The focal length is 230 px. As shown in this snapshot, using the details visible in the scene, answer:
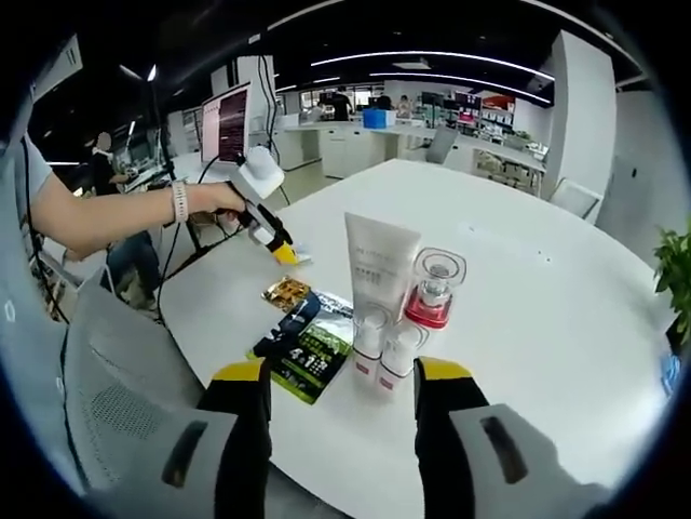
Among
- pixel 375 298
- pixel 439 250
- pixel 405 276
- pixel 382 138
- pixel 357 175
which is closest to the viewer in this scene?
pixel 405 276

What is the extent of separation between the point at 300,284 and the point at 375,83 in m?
6.106

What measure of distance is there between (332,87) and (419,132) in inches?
151.18

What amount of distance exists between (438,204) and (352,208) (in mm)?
255

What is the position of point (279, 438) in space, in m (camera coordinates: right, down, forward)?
(-0.069, 0.192, 0.181)

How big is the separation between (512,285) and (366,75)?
6137mm

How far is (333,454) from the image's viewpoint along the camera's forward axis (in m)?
0.168

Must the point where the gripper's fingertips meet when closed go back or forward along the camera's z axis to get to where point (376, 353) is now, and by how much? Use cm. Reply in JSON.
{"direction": "forward", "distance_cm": 5.1}

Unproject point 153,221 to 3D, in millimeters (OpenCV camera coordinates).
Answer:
(-267, -54, 235)

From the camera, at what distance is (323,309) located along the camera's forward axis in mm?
326

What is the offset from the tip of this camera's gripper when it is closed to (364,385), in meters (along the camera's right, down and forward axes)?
(0.013, 0.090, 0.106)

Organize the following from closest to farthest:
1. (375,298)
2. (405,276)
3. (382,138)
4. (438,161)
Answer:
(405,276) → (375,298) → (438,161) → (382,138)

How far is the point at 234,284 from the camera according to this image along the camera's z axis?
380 mm

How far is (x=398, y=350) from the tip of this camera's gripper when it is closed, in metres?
0.045

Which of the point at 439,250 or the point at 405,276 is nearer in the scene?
the point at 405,276

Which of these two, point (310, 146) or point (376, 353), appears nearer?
point (376, 353)

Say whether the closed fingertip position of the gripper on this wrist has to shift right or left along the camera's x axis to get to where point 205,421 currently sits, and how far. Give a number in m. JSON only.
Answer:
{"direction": "left", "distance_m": 0.057}

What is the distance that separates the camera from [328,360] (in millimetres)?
259

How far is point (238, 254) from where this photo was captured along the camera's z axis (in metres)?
0.455

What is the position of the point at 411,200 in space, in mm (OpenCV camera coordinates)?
(200, -171, 629)

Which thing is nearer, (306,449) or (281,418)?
(306,449)

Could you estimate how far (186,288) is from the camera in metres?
0.374

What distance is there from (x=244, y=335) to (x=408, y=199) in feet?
1.844

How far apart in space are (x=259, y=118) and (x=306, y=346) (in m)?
4.180

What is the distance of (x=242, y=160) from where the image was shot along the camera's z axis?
0.294 meters

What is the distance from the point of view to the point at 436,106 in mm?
3907

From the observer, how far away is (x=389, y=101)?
459.9cm
